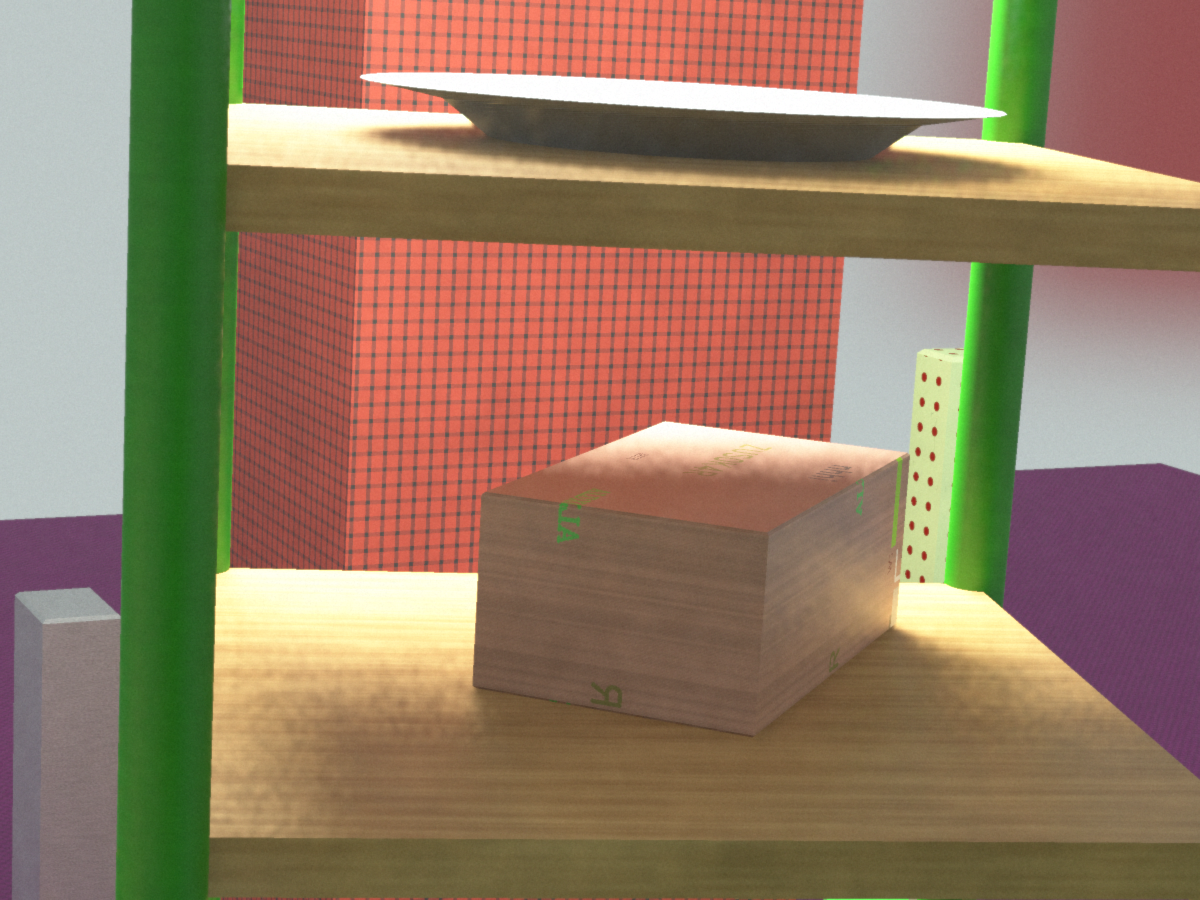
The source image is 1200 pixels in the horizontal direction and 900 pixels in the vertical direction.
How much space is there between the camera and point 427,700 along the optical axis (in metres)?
0.65

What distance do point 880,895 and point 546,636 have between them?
13.2 centimetres

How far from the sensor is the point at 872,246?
0.53 m

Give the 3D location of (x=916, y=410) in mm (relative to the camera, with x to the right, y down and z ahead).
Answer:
(260, -32, 1946)

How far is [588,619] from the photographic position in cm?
64.6

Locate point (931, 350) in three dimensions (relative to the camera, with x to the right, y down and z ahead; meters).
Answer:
(0.270, -0.081, 1.933)

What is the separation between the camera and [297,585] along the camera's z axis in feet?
2.51

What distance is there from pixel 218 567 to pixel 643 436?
14.7 cm

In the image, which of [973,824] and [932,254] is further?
[973,824]

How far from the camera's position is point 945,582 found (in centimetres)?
81.6

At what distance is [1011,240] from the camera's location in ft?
1.76

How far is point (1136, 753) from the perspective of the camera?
2.094 feet

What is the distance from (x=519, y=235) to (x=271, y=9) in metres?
1.41

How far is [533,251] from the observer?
70.74 inches

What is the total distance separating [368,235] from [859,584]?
0.25 meters

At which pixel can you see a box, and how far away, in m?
(689, 574), 0.632 m

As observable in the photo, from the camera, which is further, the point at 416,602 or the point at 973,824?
the point at 416,602

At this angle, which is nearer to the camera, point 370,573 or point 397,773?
point 397,773
